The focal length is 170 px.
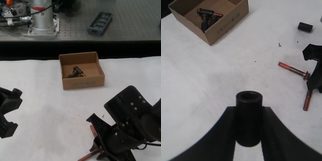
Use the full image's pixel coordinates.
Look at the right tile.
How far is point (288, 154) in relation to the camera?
65 millimetres

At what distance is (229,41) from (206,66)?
0.294ft

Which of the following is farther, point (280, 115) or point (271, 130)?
point (280, 115)

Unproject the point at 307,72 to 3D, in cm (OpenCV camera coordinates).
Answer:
(14.7, -1.8, 37.2)

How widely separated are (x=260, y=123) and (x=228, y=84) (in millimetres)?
283

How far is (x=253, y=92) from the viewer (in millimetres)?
116

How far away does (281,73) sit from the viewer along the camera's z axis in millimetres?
388

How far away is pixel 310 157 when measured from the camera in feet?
0.21

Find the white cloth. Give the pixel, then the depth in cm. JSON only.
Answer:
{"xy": [189, 84], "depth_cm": 40.0}

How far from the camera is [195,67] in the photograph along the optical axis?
16.44 inches

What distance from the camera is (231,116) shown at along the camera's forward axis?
0.327 ft

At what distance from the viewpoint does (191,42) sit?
0.45 m

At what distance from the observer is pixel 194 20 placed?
1.584 feet

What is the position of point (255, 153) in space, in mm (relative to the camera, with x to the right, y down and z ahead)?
(26, 135, 323)

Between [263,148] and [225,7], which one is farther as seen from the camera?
[225,7]

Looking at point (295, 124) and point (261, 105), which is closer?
point (261, 105)

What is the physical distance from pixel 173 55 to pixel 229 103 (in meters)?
0.20

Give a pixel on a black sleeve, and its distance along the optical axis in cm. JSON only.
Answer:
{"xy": [248, 122], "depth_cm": 10.6}

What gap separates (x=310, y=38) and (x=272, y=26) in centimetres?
10.2
